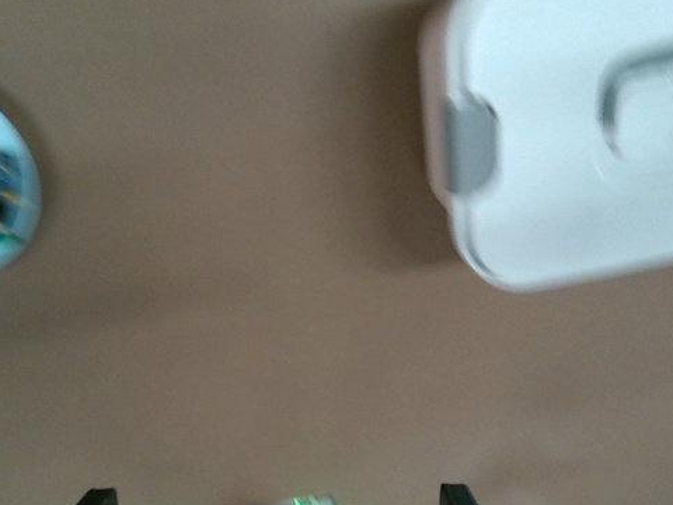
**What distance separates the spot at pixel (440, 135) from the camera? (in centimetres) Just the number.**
38.4

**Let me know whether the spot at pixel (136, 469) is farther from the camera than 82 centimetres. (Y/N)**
N.

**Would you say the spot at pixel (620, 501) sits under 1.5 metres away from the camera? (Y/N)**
Y.

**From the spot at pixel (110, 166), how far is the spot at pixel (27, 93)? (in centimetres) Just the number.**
8.5

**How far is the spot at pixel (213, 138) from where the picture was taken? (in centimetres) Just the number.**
49.3

